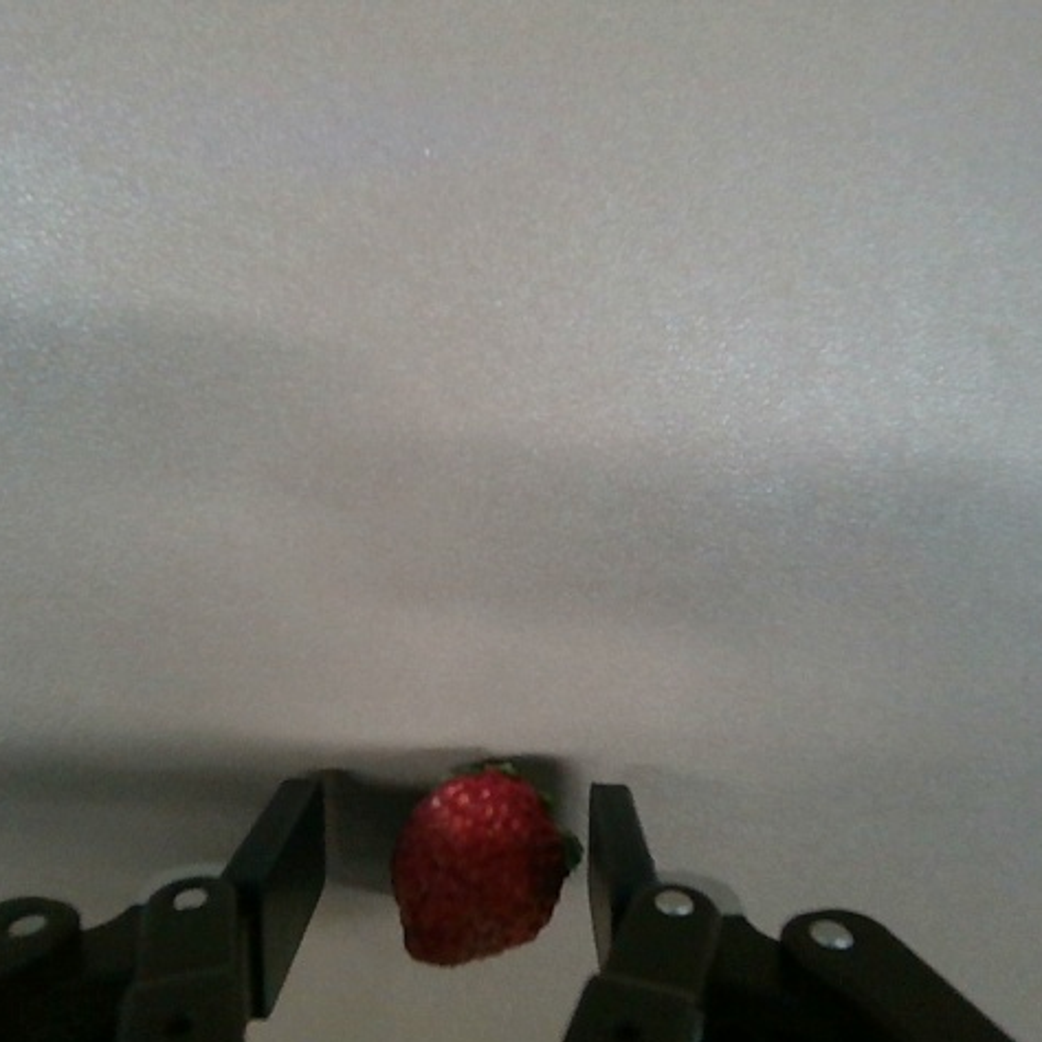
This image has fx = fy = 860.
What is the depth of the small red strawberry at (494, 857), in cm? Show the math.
True span ≈ 3.1 cm
Edges: (393, 894), (563, 833)
Span in pixels = √((563 − 393)² + (894 − 833)²) = 181 px
Distance from the camera = focal length × true span / span in pixels = 860 × 3.1 / 181 = 14.7 cm
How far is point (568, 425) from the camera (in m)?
0.150
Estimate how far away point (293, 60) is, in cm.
13.4
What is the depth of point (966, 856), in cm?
17.7
